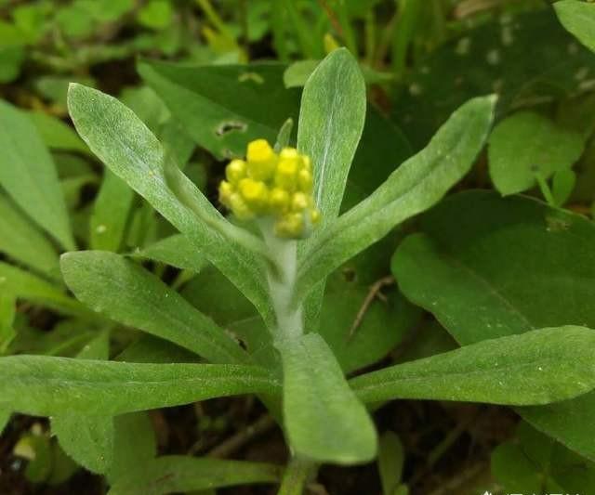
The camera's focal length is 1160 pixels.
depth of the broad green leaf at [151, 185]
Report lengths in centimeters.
It's 14.9 cm away.

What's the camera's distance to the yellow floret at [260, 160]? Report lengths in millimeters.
136 mm or so.

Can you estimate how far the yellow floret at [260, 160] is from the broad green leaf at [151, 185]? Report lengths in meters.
roughly 0.020 m

